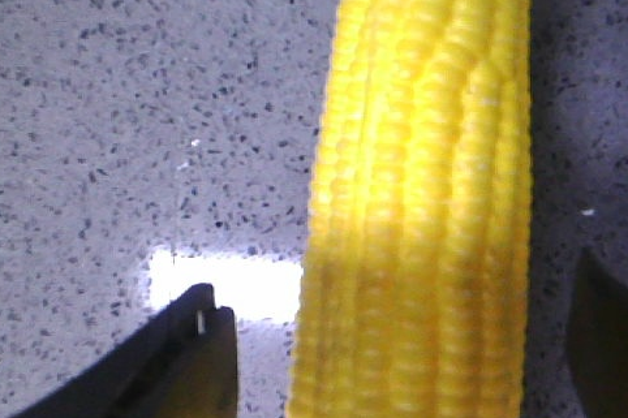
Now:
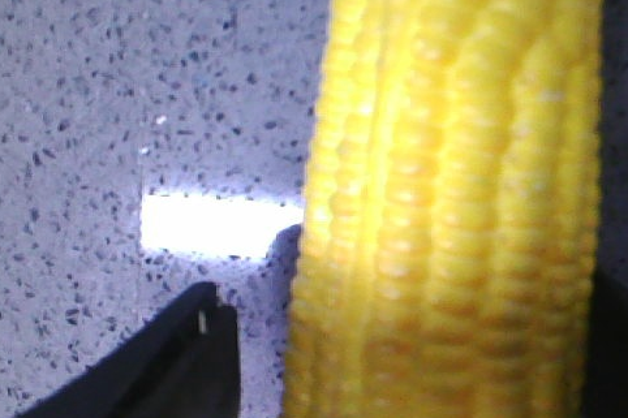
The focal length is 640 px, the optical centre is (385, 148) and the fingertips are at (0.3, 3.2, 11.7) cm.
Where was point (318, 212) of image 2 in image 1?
[322, 195]
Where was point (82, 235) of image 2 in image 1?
[127, 238]
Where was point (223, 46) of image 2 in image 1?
[246, 82]
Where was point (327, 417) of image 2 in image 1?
[329, 349]
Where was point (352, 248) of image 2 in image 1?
[347, 218]
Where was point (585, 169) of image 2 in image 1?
[517, 158]
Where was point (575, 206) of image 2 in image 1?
[510, 184]
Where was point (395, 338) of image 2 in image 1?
[379, 281]
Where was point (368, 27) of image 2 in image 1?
[359, 57]
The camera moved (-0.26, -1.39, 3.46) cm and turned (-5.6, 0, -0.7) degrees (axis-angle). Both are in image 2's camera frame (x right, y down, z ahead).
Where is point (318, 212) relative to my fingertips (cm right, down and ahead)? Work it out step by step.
In image 1: (322, 195)
Lens distortion: small
Corrected for the turn = (322, 195) rotated by (5.6, 0, 0.7) degrees = (322, 132)
Disparity in y = 132 − 212 = -80 px
Pixels from centre = 132 − 148 = -16 px
Depth = (focal length × move down − pixels from centre × move ahead) / disparity = (640 × (-1.39) − (-16) × 3.46) / (-80) = (-889.6 − (-55.36)) / (-80) = -834.24 / (-80) = 10.4 cm
Right of the camera = (x − centre x) × depth / focal length = (318 − 385) × 10.4 / 640 = -1.1 cm
Down from the camera = (y − centre y) × depth / focal length = (212 − 148) × 10.4 / 640 = 1.0 cm
From the fingertips = (right, down, depth) − fingertips = (-1.1, 1.0, 10.4) − (0.3, 3.2, 11.7) = (-1.4, -2.2, -1.3) cm
Between the fingers? no
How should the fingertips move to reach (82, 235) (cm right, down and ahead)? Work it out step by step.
In image 1: (127, 238)
Lens distortion: small
Corrected for the turn = (127, 238) rotated by (5.6, 0, 0.7) degrees = (129, 172)
Disparity in y = 172 − 235 = -63 px
Pixels from centre = 172 − 148 = 24 px
Depth = (focal length × move down − pixels from centre × move ahead) / disparity = (640 × (-1.39) − 24 × 3.46) / (-63) = (-889.6 − 83.04) / (-63) = -972.64 / (-63) = 15.4 cm
Right of the camera = (x − centre x) × depth / focal length = (82 − 385) × 15.4 / 640 = -7.3 cm
Down from the camera = (y − centre y) × depth / focal length = (235 − 148) × 15.4 / 640 = 2.1 cm
From the fingertips = (right, down, depth) − fingertips = (-7.3, 2.1, 15.4) − (0.3, 3.2, 11.7) = (-7.6, -1.1, 3.7) cm
Between the fingers? no
